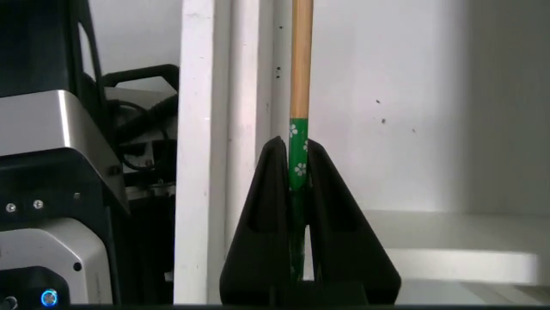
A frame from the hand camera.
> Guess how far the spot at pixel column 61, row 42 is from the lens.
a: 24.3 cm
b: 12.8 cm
a
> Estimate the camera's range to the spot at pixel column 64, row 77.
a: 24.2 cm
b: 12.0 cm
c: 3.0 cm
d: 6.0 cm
a
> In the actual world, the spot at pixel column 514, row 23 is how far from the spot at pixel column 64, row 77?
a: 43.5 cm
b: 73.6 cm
a
